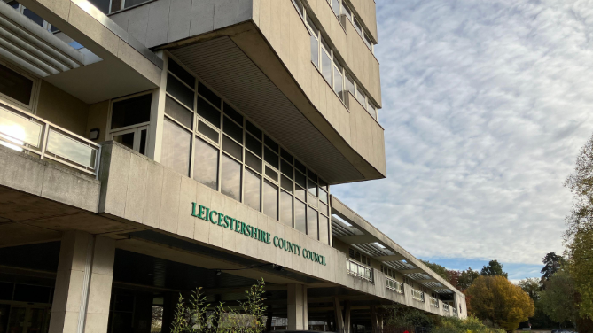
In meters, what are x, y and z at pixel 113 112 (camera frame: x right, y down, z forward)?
(-4.87, -1.45, 12.23)

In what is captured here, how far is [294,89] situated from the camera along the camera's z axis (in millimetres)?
14422

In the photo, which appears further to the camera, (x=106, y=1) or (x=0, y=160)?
(x=106, y=1)

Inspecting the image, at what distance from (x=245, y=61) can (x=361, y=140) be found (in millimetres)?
8769

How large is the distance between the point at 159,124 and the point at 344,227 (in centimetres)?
1635

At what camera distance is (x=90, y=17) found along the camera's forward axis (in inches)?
393

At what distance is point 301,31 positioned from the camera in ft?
51.1

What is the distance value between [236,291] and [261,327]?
43.3 feet

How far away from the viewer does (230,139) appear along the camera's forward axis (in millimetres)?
14688

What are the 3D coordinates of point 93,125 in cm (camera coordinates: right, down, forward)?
(-545, -111, 1236)

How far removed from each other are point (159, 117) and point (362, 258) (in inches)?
990

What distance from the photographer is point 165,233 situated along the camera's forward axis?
10742mm

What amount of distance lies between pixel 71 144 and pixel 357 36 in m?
16.7

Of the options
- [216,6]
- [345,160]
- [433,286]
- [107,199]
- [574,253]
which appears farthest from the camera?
[433,286]

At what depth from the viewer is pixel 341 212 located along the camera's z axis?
2325 centimetres

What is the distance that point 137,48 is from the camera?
11.3 m

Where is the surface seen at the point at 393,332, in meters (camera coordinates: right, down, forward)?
(5.84, 10.05, 27.86)

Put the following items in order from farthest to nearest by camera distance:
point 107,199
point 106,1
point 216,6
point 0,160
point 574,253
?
point 574,253
point 106,1
point 216,6
point 107,199
point 0,160

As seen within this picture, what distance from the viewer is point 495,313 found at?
7719cm

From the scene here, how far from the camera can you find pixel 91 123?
1242cm

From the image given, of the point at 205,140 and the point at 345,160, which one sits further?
the point at 345,160

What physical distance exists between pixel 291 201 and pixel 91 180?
10296mm
